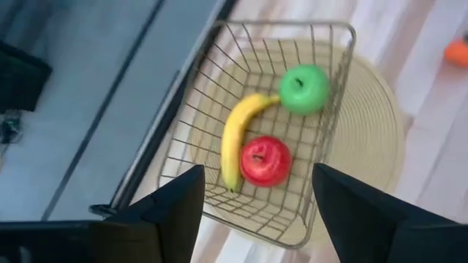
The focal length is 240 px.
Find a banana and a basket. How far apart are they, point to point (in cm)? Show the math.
Banana: at (254, 103), depth ≈ 41.9 cm
Basket: at (247, 61), depth ≈ 48.7 cm
Offset in the image plane ≈ 9.7 cm
Depth offset = 48.7 - 41.9 = 6.8 cm
Distance = sqrt(offset in the image plane^2 + depth offset^2) = sqrt(9.7^2 + 6.8^2) = 11.8 cm
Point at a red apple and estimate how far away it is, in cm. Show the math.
Position in the image: (265, 154)
Edge pixels: (240, 161), (291, 161)
Size in pixels = 291 - 240 = 51 px
Actual size ≈ 7.7 cm
Depth = focal length * actual size / size in pixels = 240 * 7.7 / 51 = 36.2 cm
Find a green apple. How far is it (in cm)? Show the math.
Position in the image: (304, 84)
Edge pixels: (279, 90), (329, 90)
Size in pixels = 329 - 279 = 50 px
Actual size ≈ 7.5 cm
Depth = focal length * actual size / size in pixels = 240 * 7.5 / 50 = 36.0 cm
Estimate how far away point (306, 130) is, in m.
0.41
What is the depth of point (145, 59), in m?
1.89
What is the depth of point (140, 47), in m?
1.95
